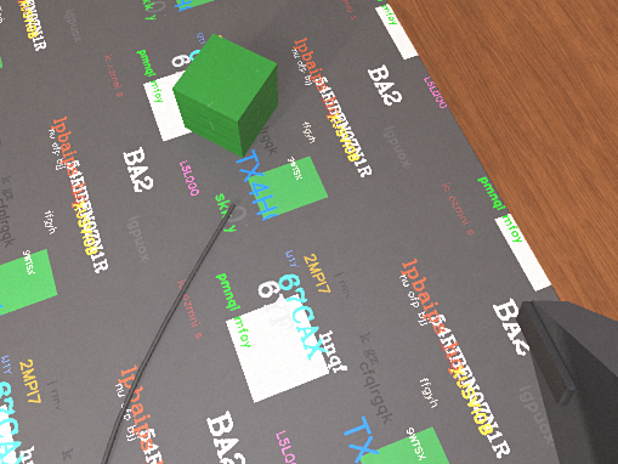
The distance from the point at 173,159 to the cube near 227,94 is 8 cm.
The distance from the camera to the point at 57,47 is 45 cm.
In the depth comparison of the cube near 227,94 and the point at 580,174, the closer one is the cube near 227,94.
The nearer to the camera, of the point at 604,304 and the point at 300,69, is the point at 300,69.
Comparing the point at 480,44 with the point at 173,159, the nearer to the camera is the point at 173,159.
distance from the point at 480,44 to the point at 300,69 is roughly 99 cm
